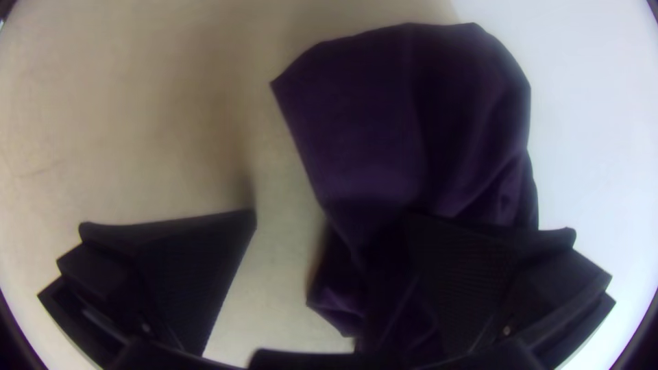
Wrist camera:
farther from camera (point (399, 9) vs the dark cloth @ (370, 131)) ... point (399, 9)
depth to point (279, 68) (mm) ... 125
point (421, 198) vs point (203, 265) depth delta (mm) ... 36
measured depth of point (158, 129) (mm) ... 88
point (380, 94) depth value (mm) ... 103
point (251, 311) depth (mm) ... 99
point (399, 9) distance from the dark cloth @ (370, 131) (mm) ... 183
